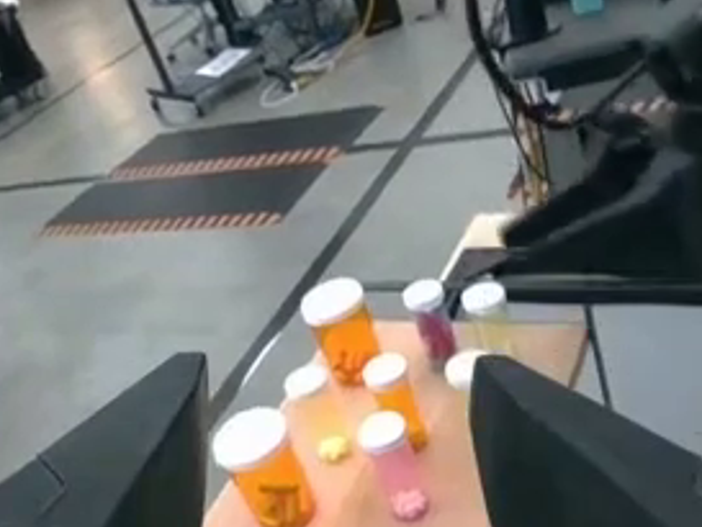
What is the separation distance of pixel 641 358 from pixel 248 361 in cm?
180.0

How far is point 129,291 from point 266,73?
2.028m

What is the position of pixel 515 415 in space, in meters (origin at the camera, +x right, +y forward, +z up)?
(0.017, 0.093, -0.016)

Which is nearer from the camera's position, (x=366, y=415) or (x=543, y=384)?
(x=543, y=384)

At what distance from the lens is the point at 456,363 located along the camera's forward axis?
54.6cm

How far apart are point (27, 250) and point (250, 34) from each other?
1951 millimetres

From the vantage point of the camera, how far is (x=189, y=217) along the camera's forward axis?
3475 mm

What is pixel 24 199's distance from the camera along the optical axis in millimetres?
4341

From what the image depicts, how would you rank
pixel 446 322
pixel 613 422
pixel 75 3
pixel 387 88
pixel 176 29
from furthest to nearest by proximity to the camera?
pixel 75 3
pixel 176 29
pixel 387 88
pixel 446 322
pixel 613 422

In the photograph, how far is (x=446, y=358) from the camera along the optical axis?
22.83 inches

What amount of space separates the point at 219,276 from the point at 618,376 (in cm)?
231.3

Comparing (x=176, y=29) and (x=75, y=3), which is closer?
(x=176, y=29)

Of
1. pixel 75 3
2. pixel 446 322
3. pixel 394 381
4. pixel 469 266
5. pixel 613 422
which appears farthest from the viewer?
pixel 75 3

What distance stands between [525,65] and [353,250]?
1778 mm

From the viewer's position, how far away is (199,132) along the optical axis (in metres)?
4.309

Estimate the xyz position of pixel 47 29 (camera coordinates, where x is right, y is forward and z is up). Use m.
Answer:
(-2.347, 6.191, 1.809)

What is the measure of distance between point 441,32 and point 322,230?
1.867 meters

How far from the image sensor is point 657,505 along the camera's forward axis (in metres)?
0.070

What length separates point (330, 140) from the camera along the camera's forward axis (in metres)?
3.649

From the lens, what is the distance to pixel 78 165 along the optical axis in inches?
177.44

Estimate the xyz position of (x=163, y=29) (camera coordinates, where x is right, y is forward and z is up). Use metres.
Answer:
(-1.298, 5.605, 1.613)

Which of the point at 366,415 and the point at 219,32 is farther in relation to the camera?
the point at 219,32

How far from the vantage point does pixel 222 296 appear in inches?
110.62
